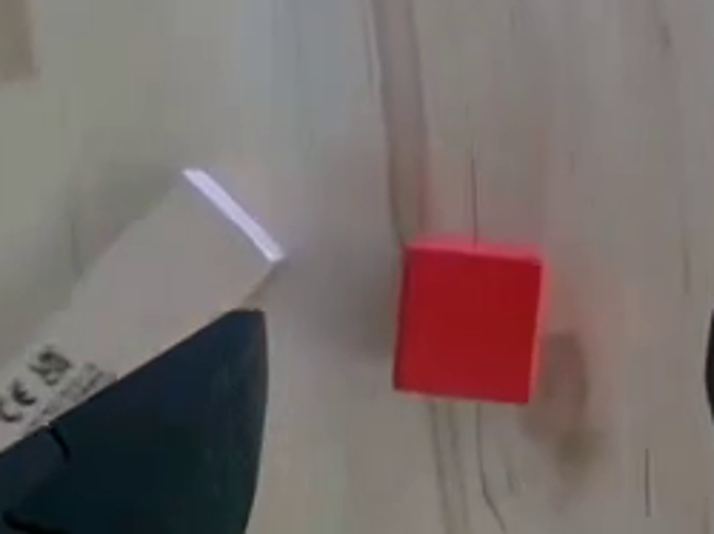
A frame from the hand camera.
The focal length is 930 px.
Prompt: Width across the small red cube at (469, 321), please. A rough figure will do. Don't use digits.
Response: Three centimetres

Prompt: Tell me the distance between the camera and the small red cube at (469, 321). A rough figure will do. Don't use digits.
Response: Nineteen centimetres

